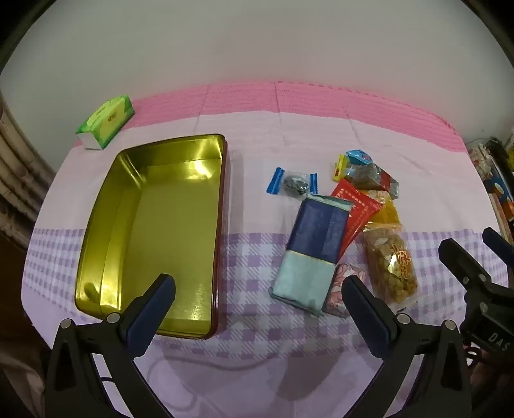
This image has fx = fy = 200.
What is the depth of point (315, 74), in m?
0.374
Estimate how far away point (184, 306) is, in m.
0.185
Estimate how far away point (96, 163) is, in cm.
30.0
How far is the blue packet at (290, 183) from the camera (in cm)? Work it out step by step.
True size ~ 6.1 cm
Endpoints: (271, 180), (317, 188)
Size in pixels = sqrt((317 - 271)**2 + (188 - 180)**2) = 47 px
Depth = focal length * true size / size in pixels = 200 * 6.1 / 47 = 26.0 cm
